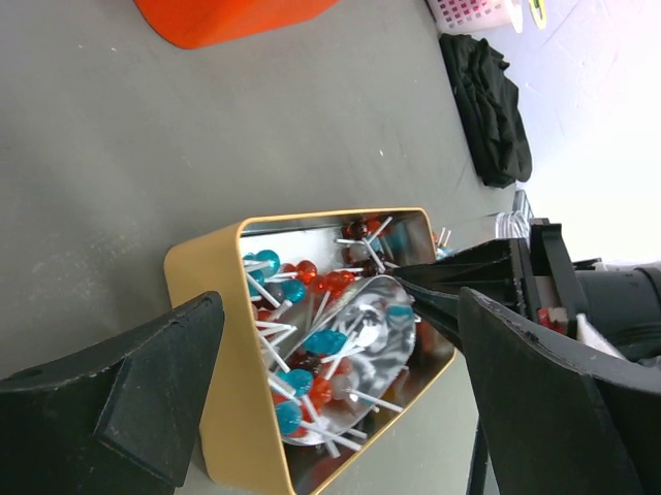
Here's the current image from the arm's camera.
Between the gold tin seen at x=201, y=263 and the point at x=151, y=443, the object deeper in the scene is the gold tin seen at x=201, y=263.
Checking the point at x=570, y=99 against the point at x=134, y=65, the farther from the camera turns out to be the point at x=570, y=99.
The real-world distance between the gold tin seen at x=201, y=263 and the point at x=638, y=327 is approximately 7.6 inches.
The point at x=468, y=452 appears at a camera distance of 16.1 inches.
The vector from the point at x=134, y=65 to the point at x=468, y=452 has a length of 17.1 inches.
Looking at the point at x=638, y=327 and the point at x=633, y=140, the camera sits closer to the point at x=638, y=327.
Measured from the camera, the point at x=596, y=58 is 28.4 inches away.
